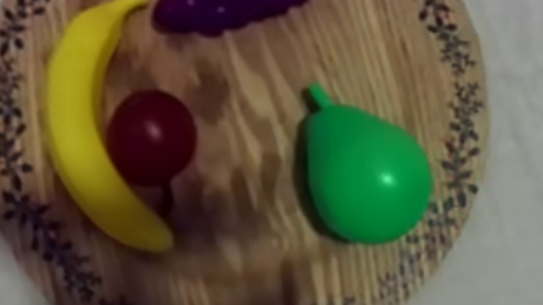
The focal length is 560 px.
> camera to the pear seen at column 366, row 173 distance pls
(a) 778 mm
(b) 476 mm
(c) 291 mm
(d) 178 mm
c
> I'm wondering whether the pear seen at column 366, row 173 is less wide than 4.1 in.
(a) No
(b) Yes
b
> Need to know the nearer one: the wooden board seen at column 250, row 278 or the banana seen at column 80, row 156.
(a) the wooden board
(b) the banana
b
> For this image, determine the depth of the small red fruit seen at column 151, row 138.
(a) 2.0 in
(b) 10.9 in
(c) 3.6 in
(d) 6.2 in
b
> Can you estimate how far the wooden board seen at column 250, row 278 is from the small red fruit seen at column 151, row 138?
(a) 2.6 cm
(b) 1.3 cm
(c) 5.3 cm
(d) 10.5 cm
d
